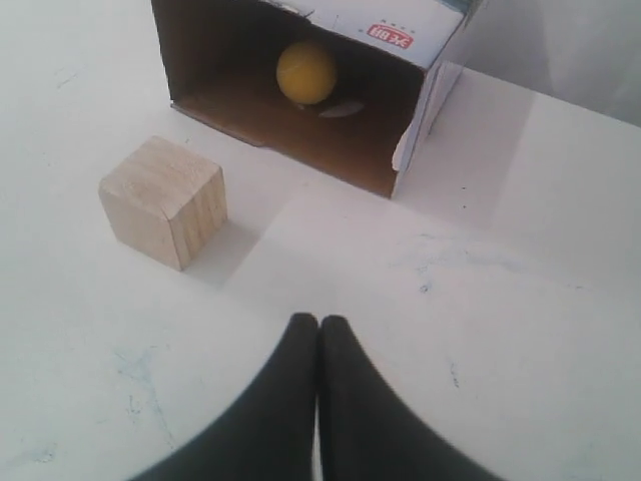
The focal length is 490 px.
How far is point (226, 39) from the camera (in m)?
0.513
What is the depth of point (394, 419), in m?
0.075
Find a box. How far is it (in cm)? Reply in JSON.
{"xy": [399, 50], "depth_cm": 34.3}
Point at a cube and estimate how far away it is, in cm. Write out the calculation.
Pixel: (163, 200)
Edges: (110, 173), (219, 229)
Size in the image = sqrt((219 - 110)**2 + (229 - 173)**2) = 123 px
Real size ~ 9.0 cm
Distance from the camera = focal length * real size / size in the image = 490 * 9.0 / 123 = 35.9 cm
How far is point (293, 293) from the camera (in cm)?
36.8
